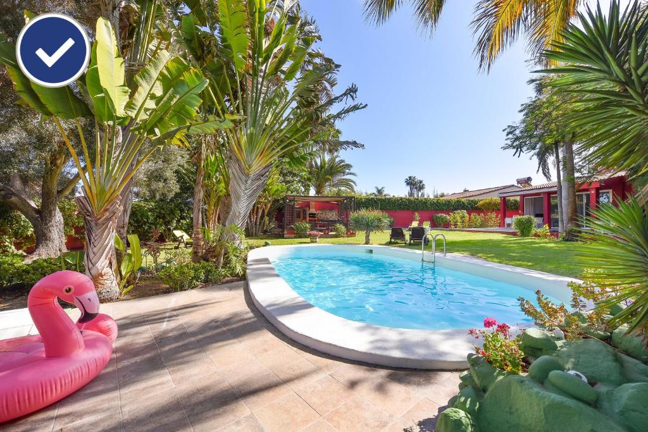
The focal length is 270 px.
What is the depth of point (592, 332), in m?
2.432
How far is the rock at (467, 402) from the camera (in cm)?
201.0
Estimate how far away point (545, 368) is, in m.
1.883
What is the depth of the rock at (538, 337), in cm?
233.6
